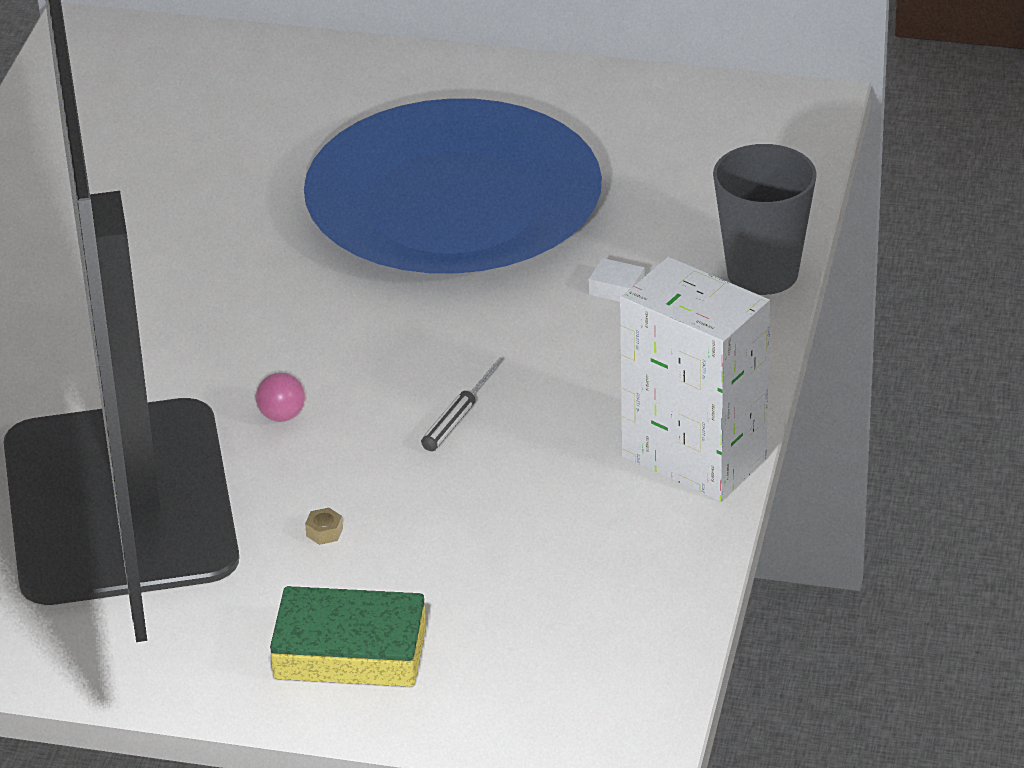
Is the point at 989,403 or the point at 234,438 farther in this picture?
the point at 989,403

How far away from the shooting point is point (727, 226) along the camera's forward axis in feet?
9.648

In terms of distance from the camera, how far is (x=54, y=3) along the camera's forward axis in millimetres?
2406

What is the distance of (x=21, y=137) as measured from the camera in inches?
125.43

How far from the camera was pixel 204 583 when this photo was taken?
2.715 metres

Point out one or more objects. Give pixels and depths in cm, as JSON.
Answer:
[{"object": "nut", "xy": [327, 521], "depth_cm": 276.0}, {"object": "block", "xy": [614, 279], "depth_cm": 297.0}]

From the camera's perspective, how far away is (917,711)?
346.8 centimetres

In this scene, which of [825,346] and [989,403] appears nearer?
[825,346]

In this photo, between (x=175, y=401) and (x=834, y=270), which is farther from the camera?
(x=834, y=270)

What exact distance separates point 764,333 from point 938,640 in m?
0.905

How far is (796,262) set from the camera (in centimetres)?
296.7

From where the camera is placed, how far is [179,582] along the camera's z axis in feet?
8.884

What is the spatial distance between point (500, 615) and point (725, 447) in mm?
224

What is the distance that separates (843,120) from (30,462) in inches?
32.34

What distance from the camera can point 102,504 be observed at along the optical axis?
277.6cm

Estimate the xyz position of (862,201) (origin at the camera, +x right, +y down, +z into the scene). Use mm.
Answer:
(327, -170, 3299)

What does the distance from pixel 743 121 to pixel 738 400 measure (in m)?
0.509

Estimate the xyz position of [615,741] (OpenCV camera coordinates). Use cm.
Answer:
(7.5, 26.0, 257.0)
